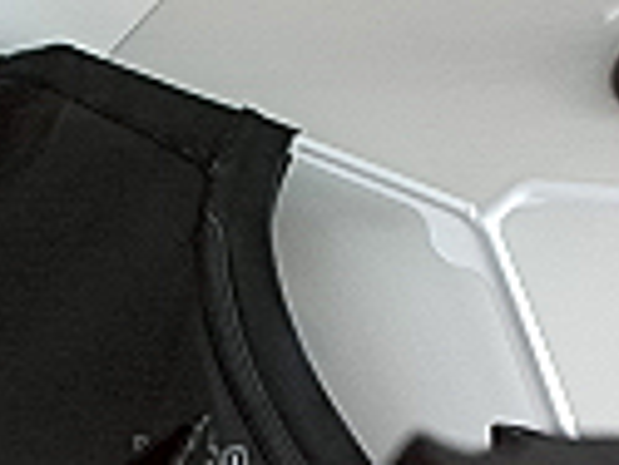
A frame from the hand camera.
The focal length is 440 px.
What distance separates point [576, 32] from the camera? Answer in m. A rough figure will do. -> It's about 0.21 m away.
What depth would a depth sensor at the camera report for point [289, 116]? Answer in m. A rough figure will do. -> The depth is 0.24 m.
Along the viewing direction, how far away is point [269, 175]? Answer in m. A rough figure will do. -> Its depth is about 0.19 m.
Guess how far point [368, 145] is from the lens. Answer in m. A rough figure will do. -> Approximately 0.22 m.
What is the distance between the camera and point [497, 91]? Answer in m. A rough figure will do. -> About 0.21 m from the camera.
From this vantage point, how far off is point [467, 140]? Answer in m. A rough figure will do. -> It's roughly 0.21 m from the lens.
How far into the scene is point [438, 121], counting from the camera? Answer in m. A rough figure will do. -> That's 0.21 m.
